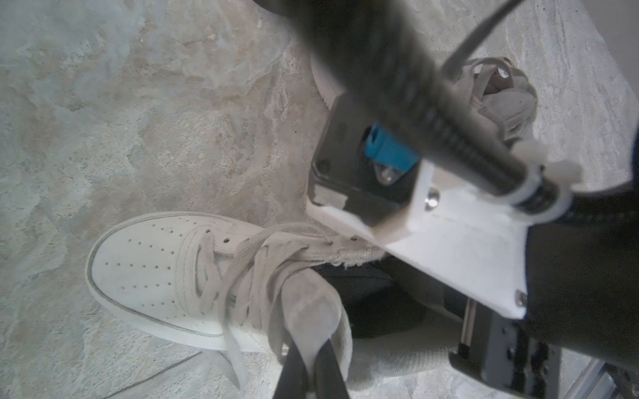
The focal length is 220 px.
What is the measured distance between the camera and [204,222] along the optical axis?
0.608 feet

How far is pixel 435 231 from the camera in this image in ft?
0.242

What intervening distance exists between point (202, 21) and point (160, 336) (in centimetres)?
26.9

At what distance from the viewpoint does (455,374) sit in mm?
236

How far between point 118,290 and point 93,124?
13.5 cm

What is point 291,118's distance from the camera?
0.758 feet

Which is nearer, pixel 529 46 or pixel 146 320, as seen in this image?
pixel 146 320

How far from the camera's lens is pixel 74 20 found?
0.648ft

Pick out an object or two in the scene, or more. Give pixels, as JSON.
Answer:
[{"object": "tongue", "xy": [304, 304]}]

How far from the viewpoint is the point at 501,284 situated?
7.6 centimetres

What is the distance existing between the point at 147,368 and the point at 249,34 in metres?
0.302

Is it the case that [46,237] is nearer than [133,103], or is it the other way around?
[46,237]

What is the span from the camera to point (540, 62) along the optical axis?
336 millimetres

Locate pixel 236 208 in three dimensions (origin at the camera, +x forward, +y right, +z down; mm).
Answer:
(207, -68, -1)

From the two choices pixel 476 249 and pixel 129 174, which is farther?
pixel 129 174

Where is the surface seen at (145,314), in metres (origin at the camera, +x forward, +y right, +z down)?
(0.157, -0.115, 0.069)

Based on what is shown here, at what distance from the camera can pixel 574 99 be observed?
1.117 ft

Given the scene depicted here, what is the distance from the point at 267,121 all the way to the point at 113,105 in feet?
0.433
